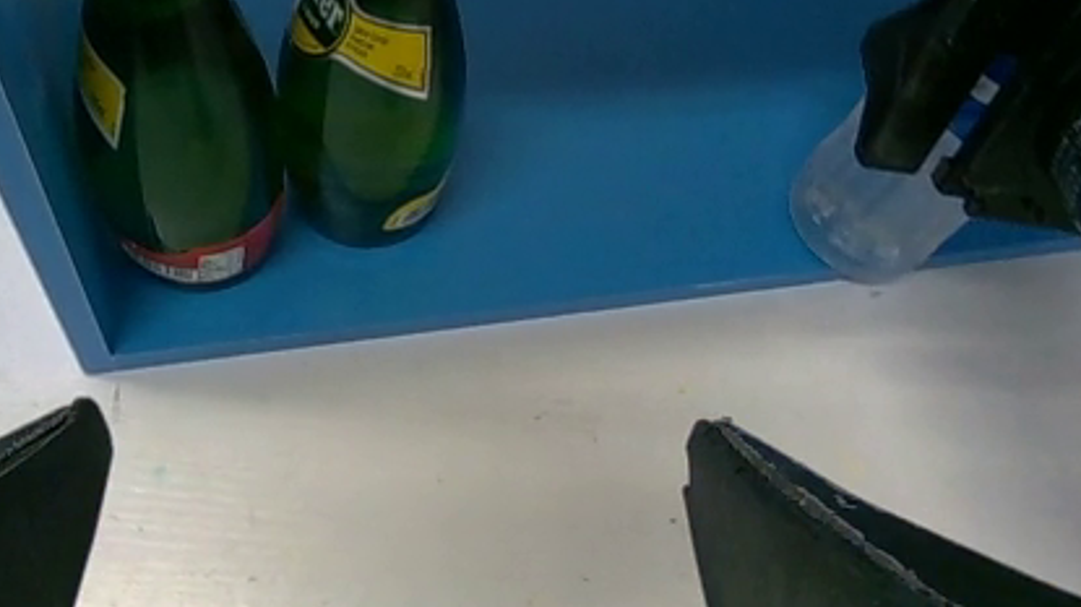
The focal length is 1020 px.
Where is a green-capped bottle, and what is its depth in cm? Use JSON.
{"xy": [371, 87], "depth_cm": 34.1}
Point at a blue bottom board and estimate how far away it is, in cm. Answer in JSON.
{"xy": [660, 82], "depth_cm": 48.2}
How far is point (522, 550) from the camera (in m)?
0.378
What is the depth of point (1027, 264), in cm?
46.4
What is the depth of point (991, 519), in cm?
40.3
